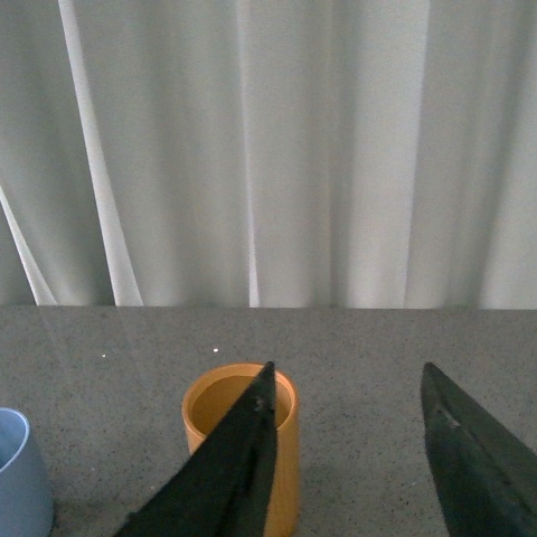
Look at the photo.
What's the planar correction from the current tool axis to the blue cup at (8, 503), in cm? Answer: left by 21.1 / down by 21.8
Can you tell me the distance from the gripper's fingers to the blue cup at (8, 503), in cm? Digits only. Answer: 32.1
